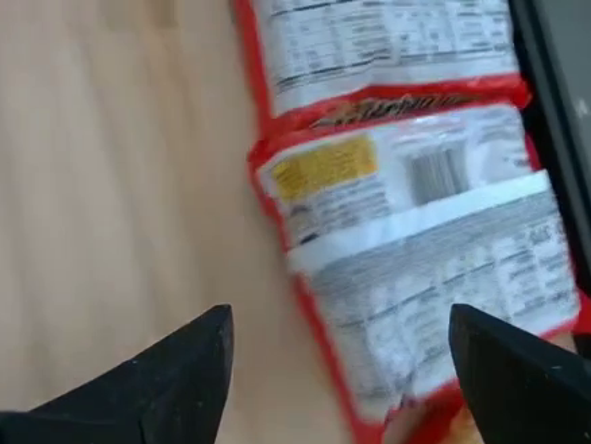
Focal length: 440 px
What is the lateral distance, with direction, from the gripper tips to the lime chili shrimp packet located at 355,61? Reply in plain English.
=> About 8mm to the right.
Give the depth of the lime chili shrimp packet located at 355,61 relative to the camera. Reply in plain English.
=> I'd say 163mm.
